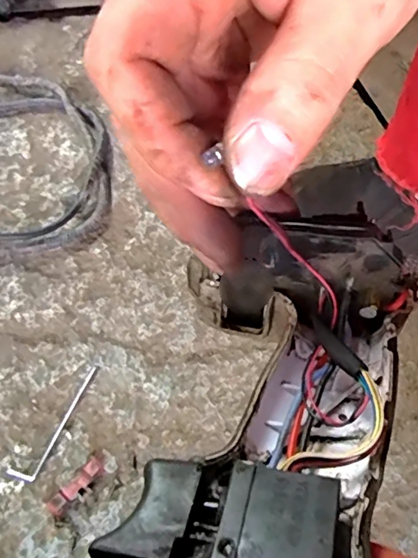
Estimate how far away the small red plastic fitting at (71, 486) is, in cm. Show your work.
Edges: (101, 461), (50, 512)
Real size ~ 4.7 cm
Size in the image = sqrt((101 - 50)**2 + (512 - 461)**2) = 72 px
Focal length ~ 530 px
Depth = focal length * real size / size in the image = 530 * 4.7 / 72 = 34.6 cm
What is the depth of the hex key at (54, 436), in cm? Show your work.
Edges: (99, 367), (8, 475)
Real size ~ 9.7 cm
Size in the image = sqrt((99 - 8)**2 + (475 - 367)**2) = 141 px
Depth = focal length * real size / size in the image = 530 * 9.7 / 141 = 36.5 cm
